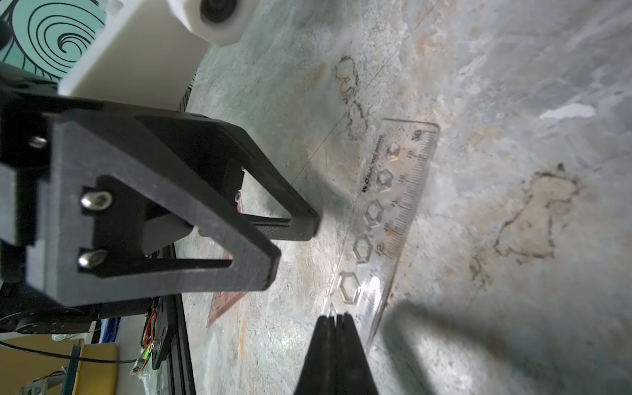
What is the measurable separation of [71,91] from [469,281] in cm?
17.1

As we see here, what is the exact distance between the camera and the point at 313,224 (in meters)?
0.137

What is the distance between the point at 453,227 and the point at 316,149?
0.085m

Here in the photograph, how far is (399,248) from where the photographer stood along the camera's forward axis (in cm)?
9.8

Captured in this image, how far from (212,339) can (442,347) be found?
20.6cm

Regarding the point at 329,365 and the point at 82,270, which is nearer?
the point at 329,365

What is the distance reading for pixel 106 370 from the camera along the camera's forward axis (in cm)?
57.1

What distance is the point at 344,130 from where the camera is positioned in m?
0.129

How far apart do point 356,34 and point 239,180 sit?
0.349 ft

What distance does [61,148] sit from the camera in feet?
0.281

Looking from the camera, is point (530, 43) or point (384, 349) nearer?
point (530, 43)

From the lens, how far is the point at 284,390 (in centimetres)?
14.1

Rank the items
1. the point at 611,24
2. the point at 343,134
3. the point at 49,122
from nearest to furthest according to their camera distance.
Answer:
the point at 611,24
the point at 49,122
the point at 343,134

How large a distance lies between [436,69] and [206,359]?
27.0 centimetres

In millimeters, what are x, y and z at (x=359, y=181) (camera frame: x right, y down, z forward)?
(21, -7, 117)

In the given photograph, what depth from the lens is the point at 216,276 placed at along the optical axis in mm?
102

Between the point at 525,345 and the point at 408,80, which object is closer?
the point at 525,345

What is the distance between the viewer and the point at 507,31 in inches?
3.00

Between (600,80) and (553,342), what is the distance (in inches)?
2.57

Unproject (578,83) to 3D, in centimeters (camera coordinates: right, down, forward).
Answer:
(7.2, -2.9, 6.2)

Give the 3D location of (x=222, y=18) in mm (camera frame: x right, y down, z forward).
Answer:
(-40, -71, 105)

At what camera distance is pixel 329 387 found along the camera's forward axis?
0.067 m

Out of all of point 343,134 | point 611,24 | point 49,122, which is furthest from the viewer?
point 343,134
